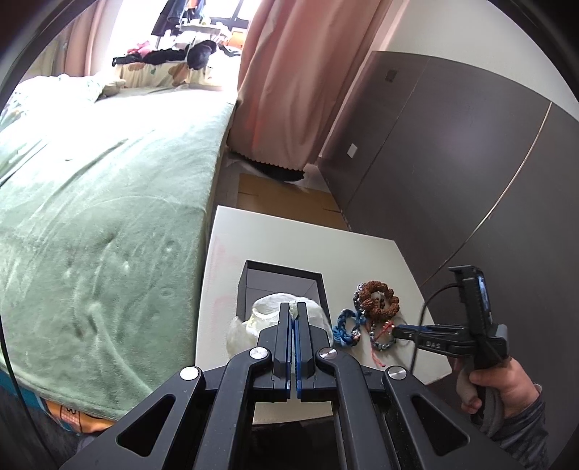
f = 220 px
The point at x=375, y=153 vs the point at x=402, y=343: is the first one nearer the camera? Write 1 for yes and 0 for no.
0
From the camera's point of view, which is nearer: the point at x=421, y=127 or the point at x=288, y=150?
point at x=421, y=127
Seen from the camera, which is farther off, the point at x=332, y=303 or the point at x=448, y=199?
point at x=448, y=199
